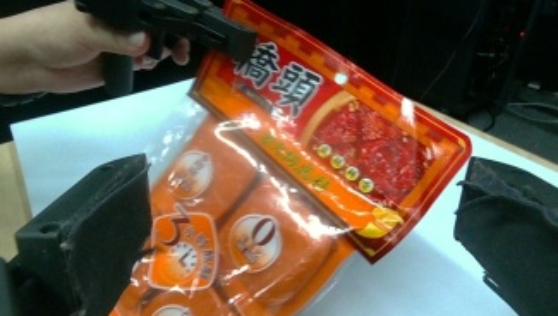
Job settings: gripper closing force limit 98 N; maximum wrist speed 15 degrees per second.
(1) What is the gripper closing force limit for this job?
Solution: The gripper closing force limit is 98 N.
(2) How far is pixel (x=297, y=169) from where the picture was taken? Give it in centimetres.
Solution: about 24.5 cm
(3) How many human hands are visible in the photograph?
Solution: One hand.
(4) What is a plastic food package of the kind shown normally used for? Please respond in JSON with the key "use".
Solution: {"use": "Holding and protecting food for storage and sale"}
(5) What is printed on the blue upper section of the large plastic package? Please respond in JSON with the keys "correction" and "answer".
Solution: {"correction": "The upper section of the package is red, not blue.", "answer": "Large Chinese characters and a picture of red food are printed on it."}
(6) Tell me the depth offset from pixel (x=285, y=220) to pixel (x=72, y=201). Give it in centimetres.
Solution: about -16.4 cm
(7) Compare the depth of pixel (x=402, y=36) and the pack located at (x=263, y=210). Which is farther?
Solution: pixel (x=402, y=36)
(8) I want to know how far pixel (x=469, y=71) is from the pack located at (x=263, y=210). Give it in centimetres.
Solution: about 160.6 cm
